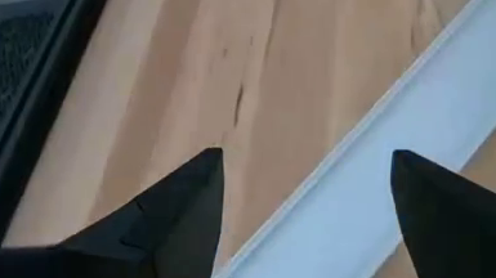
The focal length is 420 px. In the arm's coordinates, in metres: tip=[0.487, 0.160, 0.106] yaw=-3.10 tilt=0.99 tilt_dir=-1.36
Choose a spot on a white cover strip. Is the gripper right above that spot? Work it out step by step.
White cover strip: pixel (302, 268)
Spot straight below the gripper: (355, 268)
Gap right in the image ≈ -0.025 m
Gap up in the image ≈ 0.001 m
Image right, in the arm's axes = (cos(yaw), sin(yaw)) = (cos(-3.10), sin(-3.10)) = (-0.999, -0.042)
Image up, in the arm's axes = (-sin(yaw), cos(yaw)) = (0.042, -0.999)
Move = gap right * image right + gap up * image up = -0.025 * (-0.999, -0.042) + 0.001 * (0.042, -0.999) = (0.025, 0.000) m
Goal = tip + move = (0.487, 0.160) + (0.025, 0.000) = (0.512, 0.160) m
Distance to move = sqrt(0.025^2 + 0.000^2) = 0.025 m
Lined up (within 0.02 m)? 0.025 >= 0.02, so no
